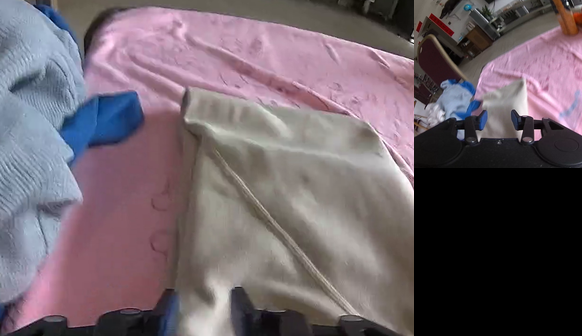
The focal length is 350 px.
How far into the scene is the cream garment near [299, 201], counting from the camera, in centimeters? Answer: Roughly 22.7 cm
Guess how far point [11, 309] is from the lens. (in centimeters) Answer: Roughly 17.6 cm
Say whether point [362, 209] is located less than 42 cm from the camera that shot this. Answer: Yes
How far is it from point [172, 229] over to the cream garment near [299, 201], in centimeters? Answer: Roughly 9.0 cm
